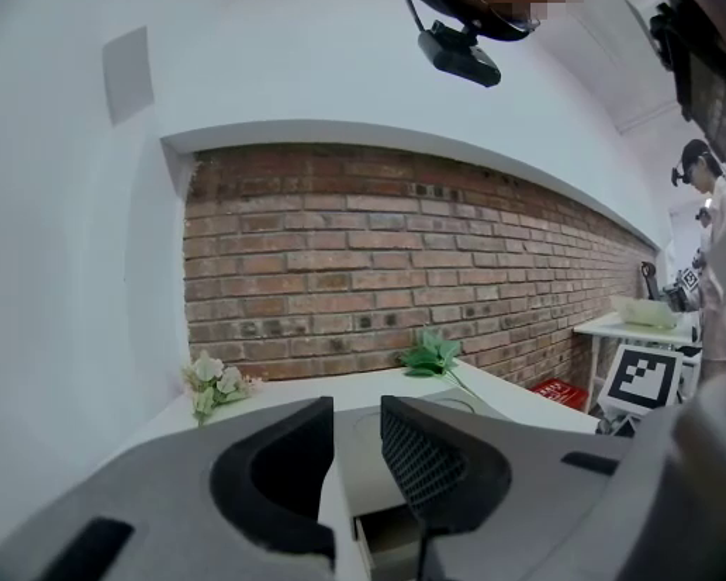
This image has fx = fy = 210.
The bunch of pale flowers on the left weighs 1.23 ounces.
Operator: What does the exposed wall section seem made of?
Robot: Reddish-brown bricks and mortar
Operator: Compute the depth of the spot at [501, 466] in camera coordinates. Reply in plain English.
Robot: Measured from the camera, the spot at [501, 466] is 4.1 centimeters away.
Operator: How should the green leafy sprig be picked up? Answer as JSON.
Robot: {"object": "green leafy sprig", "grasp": "by the stem", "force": "gentle", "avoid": "crushing the leaves"}
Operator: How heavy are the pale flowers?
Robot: The pale flowers weigh 1.23 ounces.
Operator: Tell me the distance from the viewpoint to the spot at [200, 279]. Reply in plain English.
Robot: The photo places the spot at [200, 279] at a depth of 50.1 centimeters.
Operator: If I'm looking through this camera, how far away is the spot at [379, 329]? Reply in plain English.
Robot: In this image, the depth of the spot at [379, 329] is roughly 61.1 centimeters.
Operator: Guess how far the brick wall at [369, 259] is from the lens. Reply in plain English.
Robot: From the viewpoint of this photo, the brick wall at [369, 259] is 61.3 centimeters away.
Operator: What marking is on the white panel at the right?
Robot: It has a black square marker with a blocky white pattern inside.
